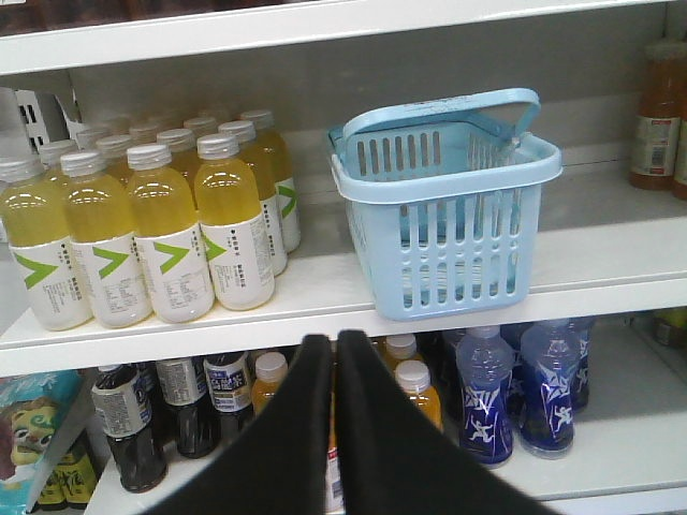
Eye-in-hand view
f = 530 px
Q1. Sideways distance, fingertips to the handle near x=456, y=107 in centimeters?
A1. right by 11.0

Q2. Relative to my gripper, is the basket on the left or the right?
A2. right

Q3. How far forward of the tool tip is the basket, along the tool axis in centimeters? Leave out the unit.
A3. 31.6

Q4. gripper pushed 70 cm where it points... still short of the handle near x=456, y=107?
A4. No

